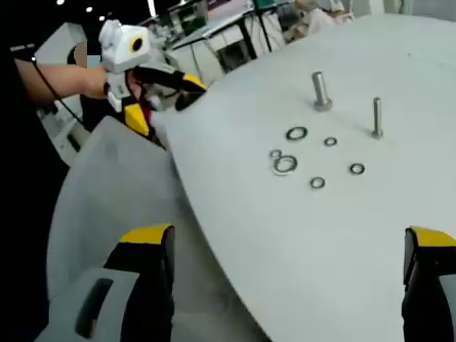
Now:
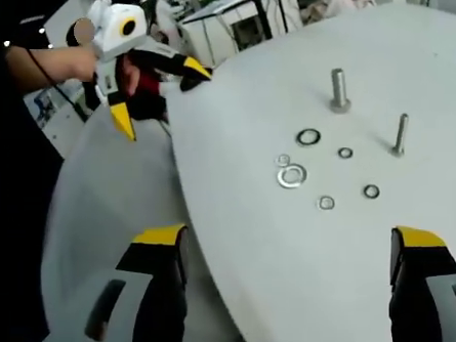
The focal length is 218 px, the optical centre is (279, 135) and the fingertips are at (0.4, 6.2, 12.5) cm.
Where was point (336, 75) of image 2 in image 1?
[316, 77]
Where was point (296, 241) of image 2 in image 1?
[293, 218]
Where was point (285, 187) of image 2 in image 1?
[279, 175]
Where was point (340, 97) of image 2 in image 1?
[322, 97]
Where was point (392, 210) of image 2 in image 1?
[378, 184]
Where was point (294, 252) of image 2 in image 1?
[292, 227]
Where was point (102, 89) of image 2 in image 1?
[116, 94]
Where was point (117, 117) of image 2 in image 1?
[132, 114]
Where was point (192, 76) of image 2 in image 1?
[189, 89]
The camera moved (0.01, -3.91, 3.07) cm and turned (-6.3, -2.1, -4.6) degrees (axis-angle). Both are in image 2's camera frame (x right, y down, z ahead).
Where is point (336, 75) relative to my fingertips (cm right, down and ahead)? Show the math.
Match in image 1: (316, 77)
Lens distortion: small
With the camera's turn undone = (316, 77) rotated by (6.3, 2.1, 4.6) degrees = (331, 54)
Shift in y = 54 − 75 = -21 px
Pixels from centre = 54 − 135 = -81 px
Depth = (focal length × move down − pixels from centre × move ahead) ÷ shift = (218 × (-3.91) − (-81) × 3.07) ÷ (-21) = (-852.38 − (-248.67)) ÷ (-21) = -603.71 ÷ (-21) = 28.7 cm
Right of the camera ≈ 8.0 cm
Down from the camera ≈ -8.4 cm
Offset = (right, down, depth) − fingertips = (8.0, -8.4, 28.7) − (0.4, 6.2, 12.5) = (7.6, -14.6, 16.2) cm
Would the fingertips close on that exact spot? no
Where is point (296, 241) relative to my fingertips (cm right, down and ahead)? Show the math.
Match in image 1: (293, 218)
Lens distortion: too large to triangulate
Depth by eye ≈ 19.6 cm
Right of the camera ≈ 1.7 cm
Down from the camera ≈ 10.3 cm
Offset = (right, down, depth) − fingertips = (1.7, 10.3, 19.6) − (0.4, 6.2, 12.5) = (1.3, 4.1, 7.1) cm
Would the fingertips close on that exact spot? no
